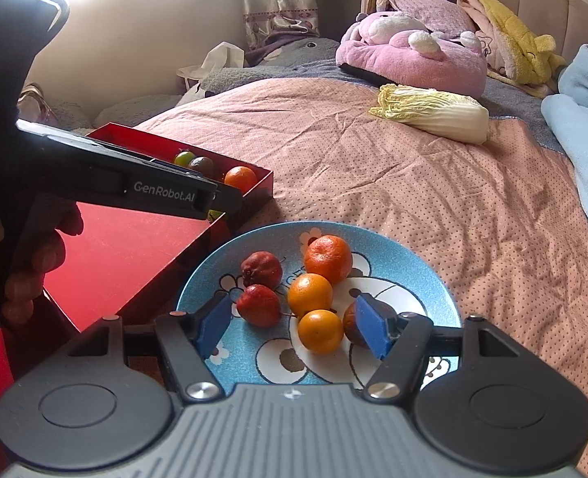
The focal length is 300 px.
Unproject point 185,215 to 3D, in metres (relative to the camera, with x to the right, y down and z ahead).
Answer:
(-0.051, -0.011, 0.138)

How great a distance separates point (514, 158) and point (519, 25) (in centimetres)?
86.3

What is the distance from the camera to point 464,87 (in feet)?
1.613

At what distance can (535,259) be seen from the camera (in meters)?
0.255

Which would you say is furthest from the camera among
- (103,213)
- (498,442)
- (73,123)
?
(73,123)

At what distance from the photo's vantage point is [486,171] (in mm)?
355

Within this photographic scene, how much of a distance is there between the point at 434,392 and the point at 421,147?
0.401m

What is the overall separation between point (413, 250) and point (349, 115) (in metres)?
0.301

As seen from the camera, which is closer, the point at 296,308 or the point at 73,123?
the point at 296,308

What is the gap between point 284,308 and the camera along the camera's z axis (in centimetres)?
23.7

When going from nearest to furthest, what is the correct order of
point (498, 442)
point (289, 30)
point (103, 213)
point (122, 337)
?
point (498, 442) < point (122, 337) < point (103, 213) < point (289, 30)

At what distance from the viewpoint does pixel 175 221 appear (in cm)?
29.9

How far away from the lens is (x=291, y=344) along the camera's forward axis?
0.694ft

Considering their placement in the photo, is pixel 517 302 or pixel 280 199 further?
pixel 280 199

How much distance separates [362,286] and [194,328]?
0.610ft

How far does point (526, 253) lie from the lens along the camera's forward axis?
10.24 inches

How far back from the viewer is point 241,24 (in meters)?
1.358

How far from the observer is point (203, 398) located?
5.5cm

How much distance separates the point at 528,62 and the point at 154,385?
1294 mm

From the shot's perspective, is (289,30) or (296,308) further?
(289,30)

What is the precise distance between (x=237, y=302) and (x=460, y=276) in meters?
0.190

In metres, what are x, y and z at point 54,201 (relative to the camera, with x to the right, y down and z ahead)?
(-0.123, -0.018, 0.121)

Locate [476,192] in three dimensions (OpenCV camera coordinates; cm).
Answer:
(22.4, -5.5, 32.5)
